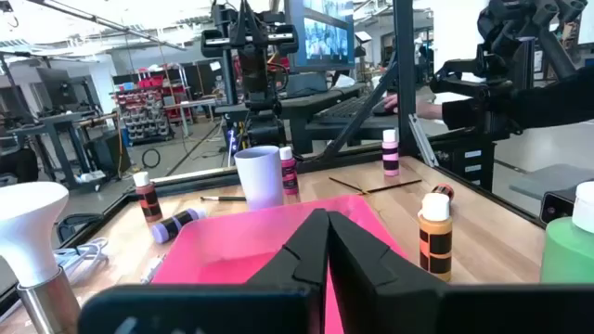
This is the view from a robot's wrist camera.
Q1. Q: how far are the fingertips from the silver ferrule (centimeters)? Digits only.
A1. 34.5

